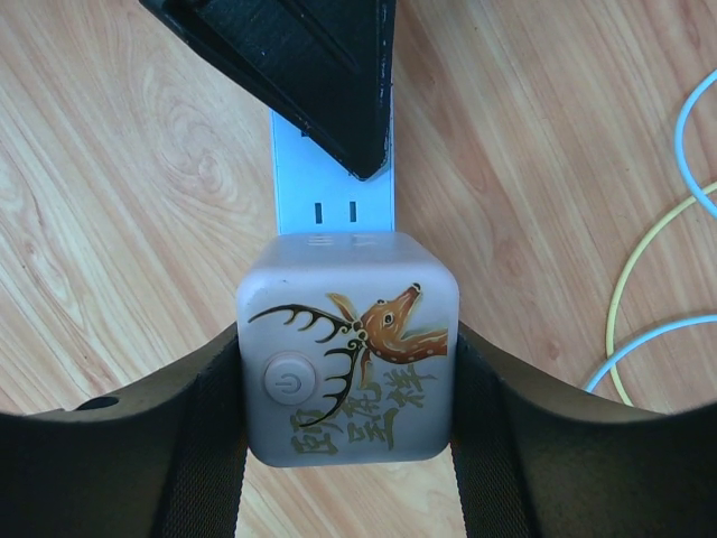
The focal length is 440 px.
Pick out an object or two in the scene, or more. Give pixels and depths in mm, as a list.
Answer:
- cube plug (348, 324): 107 mm
- pale socket strip (333, 195): 155 mm

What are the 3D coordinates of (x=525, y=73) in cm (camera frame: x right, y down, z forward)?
(7.0, -7.9, 17.5)

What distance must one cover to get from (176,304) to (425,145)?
13.3cm

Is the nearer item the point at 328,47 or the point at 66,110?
the point at 328,47

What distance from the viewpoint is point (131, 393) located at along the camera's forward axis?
0.081 m

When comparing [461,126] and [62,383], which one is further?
[62,383]

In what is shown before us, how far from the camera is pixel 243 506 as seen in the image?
8.87 inches

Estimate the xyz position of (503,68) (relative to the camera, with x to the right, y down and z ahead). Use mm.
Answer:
(61, -80, 174)

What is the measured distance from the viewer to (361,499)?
0.730 ft

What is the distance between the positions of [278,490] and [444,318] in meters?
0.165

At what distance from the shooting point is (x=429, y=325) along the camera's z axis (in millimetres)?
108

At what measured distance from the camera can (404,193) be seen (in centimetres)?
18.7

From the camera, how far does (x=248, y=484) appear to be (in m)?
0.222

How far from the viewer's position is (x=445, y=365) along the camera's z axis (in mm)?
111

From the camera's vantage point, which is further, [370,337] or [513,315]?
[513,315]

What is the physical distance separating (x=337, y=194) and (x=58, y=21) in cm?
13.7

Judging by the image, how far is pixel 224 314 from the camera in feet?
0.660

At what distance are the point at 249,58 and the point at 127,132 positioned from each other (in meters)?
0.095
